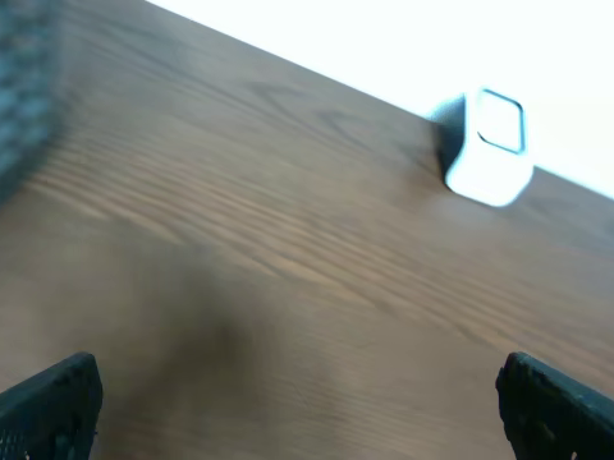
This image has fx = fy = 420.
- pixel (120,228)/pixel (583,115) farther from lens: Pixel (583,115)
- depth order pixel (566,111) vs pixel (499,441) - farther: Pixel (566,111)
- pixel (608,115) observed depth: 576mm
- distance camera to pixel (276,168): 420mm
